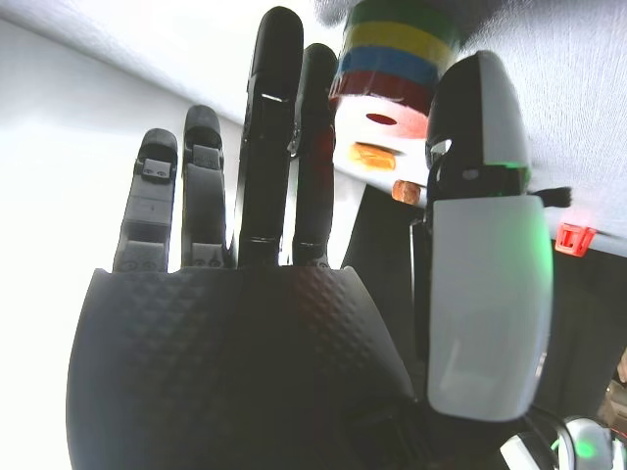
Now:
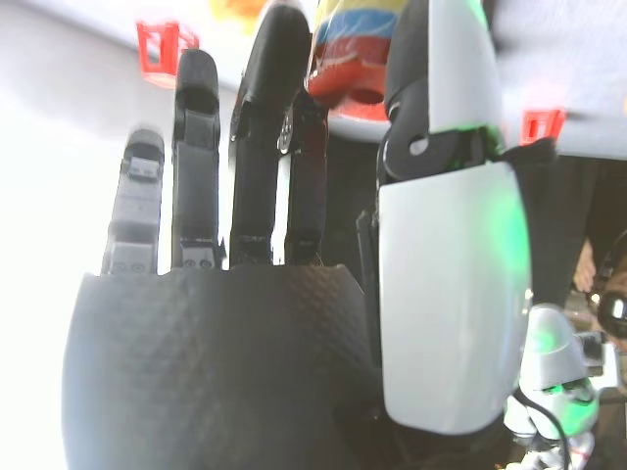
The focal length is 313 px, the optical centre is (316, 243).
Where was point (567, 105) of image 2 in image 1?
[595, 226]
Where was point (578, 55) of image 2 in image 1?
[590, 208]
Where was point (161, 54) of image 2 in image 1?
hidden
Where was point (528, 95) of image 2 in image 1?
[563, 217]
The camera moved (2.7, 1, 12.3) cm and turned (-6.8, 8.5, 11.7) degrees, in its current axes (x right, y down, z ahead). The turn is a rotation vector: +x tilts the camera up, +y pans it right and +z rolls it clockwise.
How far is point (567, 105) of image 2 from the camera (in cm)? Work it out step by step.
In image 1: (595, 226)
Lens distortion: too large to triangulate
Depth ~ 33.0 cm
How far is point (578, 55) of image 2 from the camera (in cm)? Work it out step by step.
In image 1: (590, 208)
Lens distortion: too large to triangulate
Depth ~ 21.6 cm
